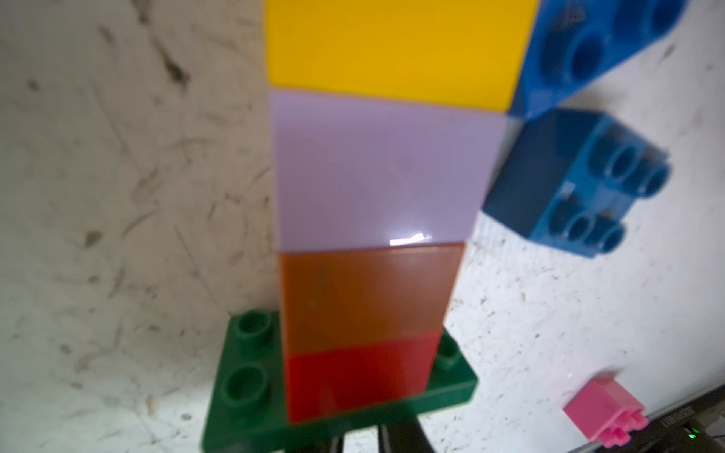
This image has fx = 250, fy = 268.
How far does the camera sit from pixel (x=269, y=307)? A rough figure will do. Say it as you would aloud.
eight centimetres
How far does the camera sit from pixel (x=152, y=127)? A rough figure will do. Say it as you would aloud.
five centimetres
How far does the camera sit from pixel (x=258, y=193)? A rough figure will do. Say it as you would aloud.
six centimetres
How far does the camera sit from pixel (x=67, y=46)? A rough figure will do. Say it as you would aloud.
four centimetres
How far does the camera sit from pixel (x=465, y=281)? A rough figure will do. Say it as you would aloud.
nine centimetres
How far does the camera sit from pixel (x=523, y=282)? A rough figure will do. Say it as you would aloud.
ten centimetres
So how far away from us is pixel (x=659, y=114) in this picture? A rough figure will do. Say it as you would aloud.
eight centimetres
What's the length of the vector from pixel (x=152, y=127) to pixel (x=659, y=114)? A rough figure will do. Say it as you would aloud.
fifteen centimetres
